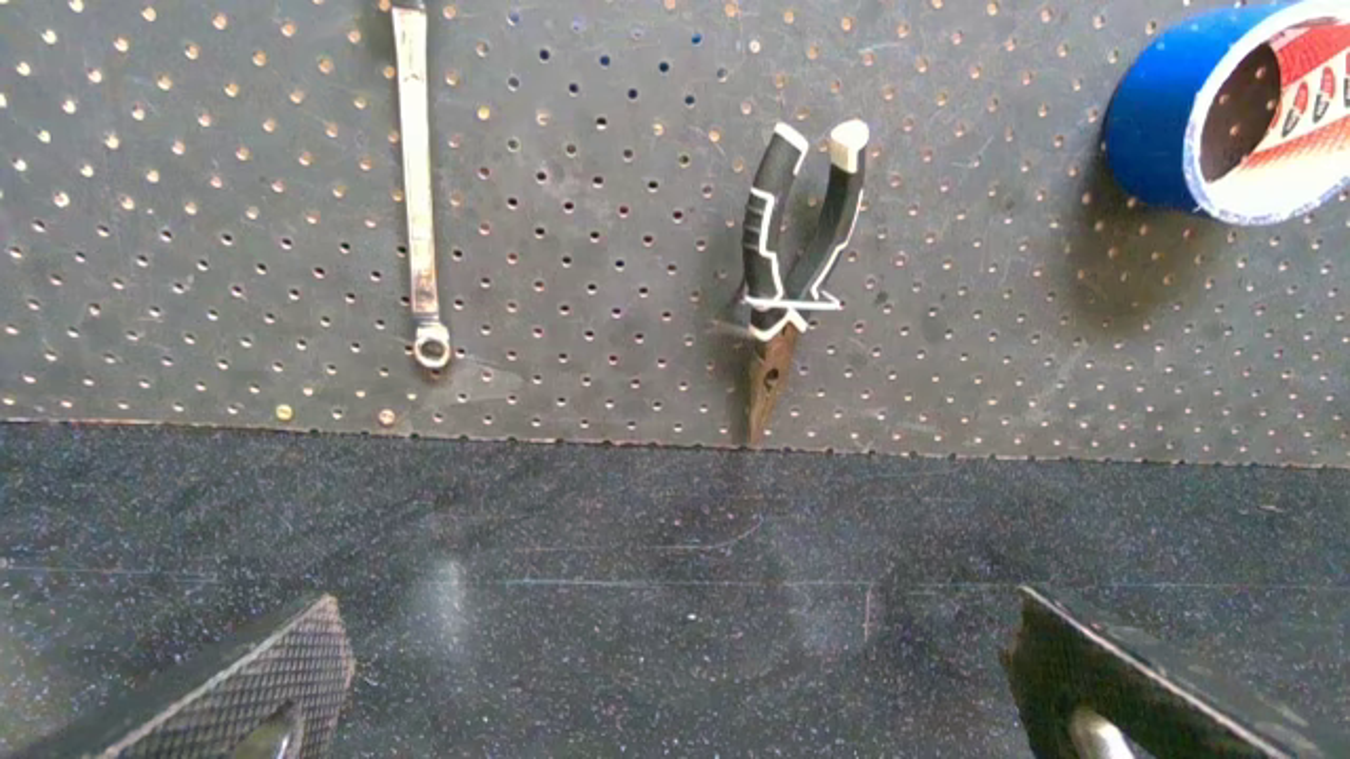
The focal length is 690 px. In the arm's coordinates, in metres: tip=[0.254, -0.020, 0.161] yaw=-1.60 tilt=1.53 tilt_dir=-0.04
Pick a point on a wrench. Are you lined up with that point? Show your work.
Wrench: pixel (414, 171)
Spot straight below the gripper: below the picture
Gap right in the picture ≈ -0.126 m
Gap up in the picture ≈ 0.242 m
Picture right, in the arm's axes = (cos(yaw), sin(yaw)) = (cos(-1.60), sin(-1.60)) = (-0.029, -1.000)
Picture up, in the arm's axes = (-sin(yaw), cos(yaw)) = (1.000, -0.029)
Move = gap right × picture right + gap up × picture up = -0.126 × (-0.029, -1.000) + 0.242 × (1.000, -0.029) = (0.246, 0.119) m
Target = tip + move = (0.254, -0.020) + (0.246, 0.119) = (0.500, 0.099) m
Length of the move = √(0.246² + 0.119²) = 0.273 m
Lined up (within 0.02 m)? 0.273 ≥ 0.02, so no
